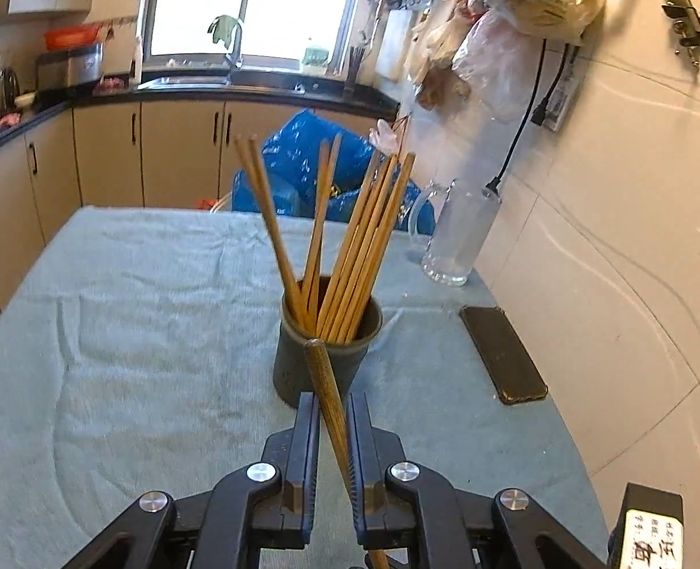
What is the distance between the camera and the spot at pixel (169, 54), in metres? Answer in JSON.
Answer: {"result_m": 1.507}
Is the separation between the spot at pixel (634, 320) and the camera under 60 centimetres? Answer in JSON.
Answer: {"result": true}
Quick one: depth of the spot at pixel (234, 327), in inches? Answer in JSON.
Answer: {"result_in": 14.6}
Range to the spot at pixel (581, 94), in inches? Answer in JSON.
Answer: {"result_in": 18.4}
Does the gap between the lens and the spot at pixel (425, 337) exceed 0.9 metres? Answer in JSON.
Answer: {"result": false}
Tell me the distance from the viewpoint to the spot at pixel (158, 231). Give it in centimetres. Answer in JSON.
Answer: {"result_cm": 47.5}
